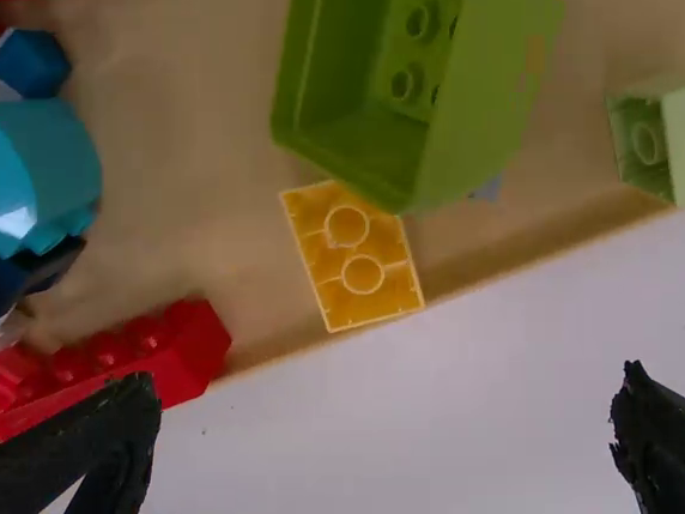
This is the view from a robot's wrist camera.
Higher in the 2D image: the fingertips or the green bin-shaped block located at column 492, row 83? the green bin-shaped block located at column 492, row 83
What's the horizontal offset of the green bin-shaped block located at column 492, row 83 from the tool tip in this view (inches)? 0.9 in to the right
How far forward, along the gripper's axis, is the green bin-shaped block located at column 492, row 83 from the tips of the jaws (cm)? 3.0 cm
